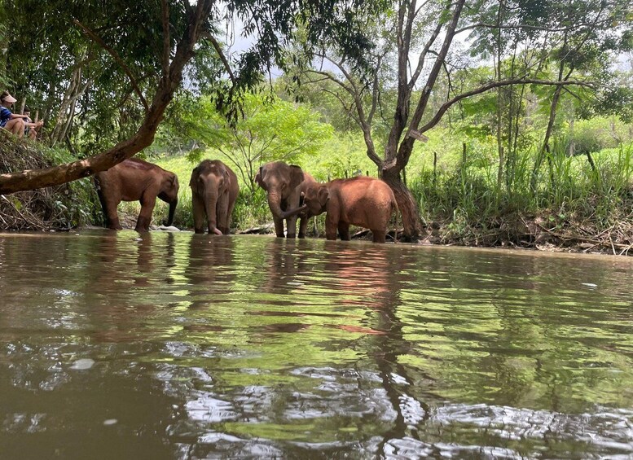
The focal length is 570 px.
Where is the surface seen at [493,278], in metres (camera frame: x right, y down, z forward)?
(1.20, 0.33, 3.86)

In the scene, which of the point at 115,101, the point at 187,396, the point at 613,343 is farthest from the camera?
the point at 115,101

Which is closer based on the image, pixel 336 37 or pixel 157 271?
pixel 157 271

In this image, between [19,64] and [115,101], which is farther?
[115,101]

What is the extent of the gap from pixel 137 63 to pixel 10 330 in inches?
357

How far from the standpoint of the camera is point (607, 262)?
6.56 metres

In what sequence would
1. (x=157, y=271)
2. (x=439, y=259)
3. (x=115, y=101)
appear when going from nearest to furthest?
(x=157, y=271), (x=439, y=259), (x=115, y=101)

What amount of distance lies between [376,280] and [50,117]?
1389 centimetres

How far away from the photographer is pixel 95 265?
3.64 meters

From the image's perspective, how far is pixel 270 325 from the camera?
5.89 feet

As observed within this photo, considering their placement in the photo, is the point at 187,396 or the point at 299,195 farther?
the point at 299,195

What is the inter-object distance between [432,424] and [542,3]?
12.8 metres

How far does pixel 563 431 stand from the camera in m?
0.93

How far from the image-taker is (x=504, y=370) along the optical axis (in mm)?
1321

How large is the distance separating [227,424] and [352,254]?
5040 millimetres

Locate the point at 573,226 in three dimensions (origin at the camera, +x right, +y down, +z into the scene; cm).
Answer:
(485, -6, 1068)

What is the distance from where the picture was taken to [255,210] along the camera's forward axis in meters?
17.3

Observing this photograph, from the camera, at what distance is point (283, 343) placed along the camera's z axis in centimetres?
154

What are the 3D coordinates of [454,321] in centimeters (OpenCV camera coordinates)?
(49, 33, 202)

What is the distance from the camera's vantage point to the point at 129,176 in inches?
472

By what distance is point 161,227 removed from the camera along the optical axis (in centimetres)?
1492

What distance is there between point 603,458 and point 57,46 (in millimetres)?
10236

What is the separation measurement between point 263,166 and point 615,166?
6.93 m
